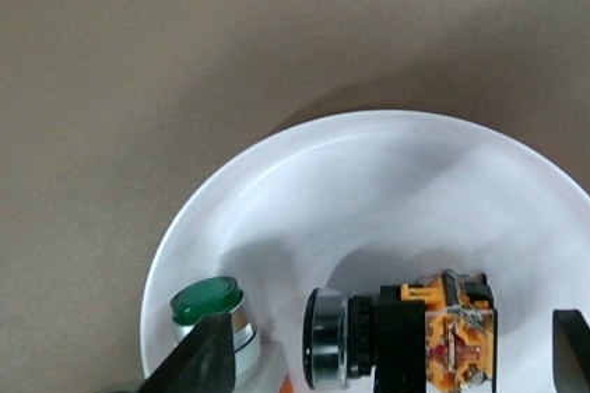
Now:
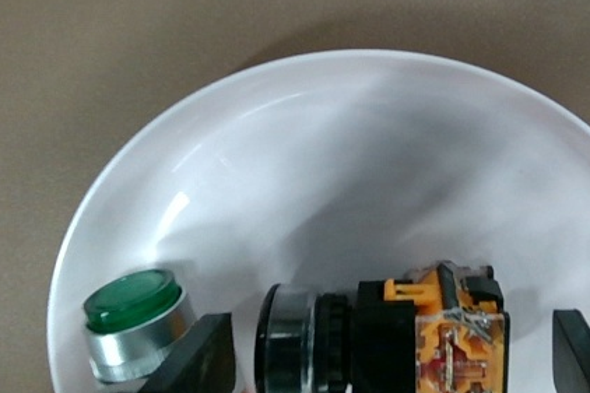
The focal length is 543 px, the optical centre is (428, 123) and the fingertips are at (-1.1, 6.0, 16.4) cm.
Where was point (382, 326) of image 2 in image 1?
[399, 320]
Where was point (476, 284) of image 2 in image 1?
[472, 288]
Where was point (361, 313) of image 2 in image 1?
[383, 310]
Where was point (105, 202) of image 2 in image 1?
[185, 226]
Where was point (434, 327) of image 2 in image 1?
[439, 320]
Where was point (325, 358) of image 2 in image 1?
[356, 345]
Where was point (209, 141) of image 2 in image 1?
[262, 179]
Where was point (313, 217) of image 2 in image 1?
[344, 235]
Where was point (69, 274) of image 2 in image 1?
[158, 281]
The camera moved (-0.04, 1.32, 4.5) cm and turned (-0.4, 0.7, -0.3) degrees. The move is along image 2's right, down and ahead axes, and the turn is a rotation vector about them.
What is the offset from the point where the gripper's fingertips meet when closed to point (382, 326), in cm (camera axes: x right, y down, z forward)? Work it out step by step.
Same point in image 1: (399, 320)
Lens distortion: small
Without the rotation = (399, 320) rotated by (0.4, -0.7, 0.3) degrees = (391, 316)
Shift in y = 316 − 326 = -10 px
Pixels from centre = 316 − 123 = 193 px
Depth = (focal length × move down − pixels from centre × move ahead) ÷ shift = (543 × 1.32 − 193 × 4.5) ÷ (-10) = (716.76 − 868.5) ÷ (-10) = -151.74 ÷ (-10) = 15.2 cm
Right of the camera = (x − centre x) × depth ÷ focal length = (382 − 428) × 15.2 ÷ 543 = -1.3 cm
Down from the camera = (y − centre y) × depth ÷ focal length = (326 − 123) × 15.2 ÷ 543 = 5.7 cm
Offset = (right, down, depth) − fingertips = (-1.3, 5.7, 15.2) − (-1.1, 6.0, 16.4) = (-0.2, -0.3, -1.2) cm
Between the fingers? yes
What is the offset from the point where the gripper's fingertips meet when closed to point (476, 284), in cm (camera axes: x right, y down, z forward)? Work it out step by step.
Same point in image 1: (472, 288)
Lens distortion: small
Without the rotation = (472, 288) rotated by (0.4, -0.7, 0.3) degrees = (464, 284)
Shift in x = 464 − 476 = -12 px
Pixels from centre = 464 − 428 = 36 px
Depth = (focal length × move right − pixels from centre × move ahead) ÷ shift = (543 × (-0.04) − 36 × 4.5) ÷ (-12) = (-21.72 − 162) ÷ (-12) = -183.72 ÷ (-12) = 15.3 cm
Right of the camera = (x − centre x) × depth ÷ focal length = (476 − 428) × 15.3 ÷ 543 = 1.4 cm
Down from the camera = (y − centre y) × depth ÷ focal length = (284 − 123) × 15.3 ÷ 543 = 4.5 cm
Offset = (right, down, depth) − fingertips = (1.4, 4.5, 15.3) − (-1.1, 6.0, 16.4) = (2.5, -1.5, -1.1) cm
Between the fingers? maybe
